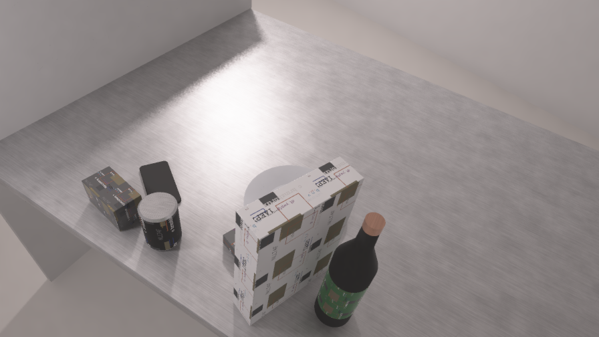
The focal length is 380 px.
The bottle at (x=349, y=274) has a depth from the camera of 59 centimetres.
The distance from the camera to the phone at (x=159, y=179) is 91 centimetres.
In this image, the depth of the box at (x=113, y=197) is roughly 78 centimetres.
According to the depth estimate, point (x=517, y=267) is 89 centimetres from the camera.
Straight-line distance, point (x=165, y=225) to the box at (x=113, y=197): 14 centimetres.
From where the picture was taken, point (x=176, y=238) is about 78 centimetres away.
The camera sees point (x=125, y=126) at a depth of 103 centimetres.
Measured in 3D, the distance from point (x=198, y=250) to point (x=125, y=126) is 45 centimetres.
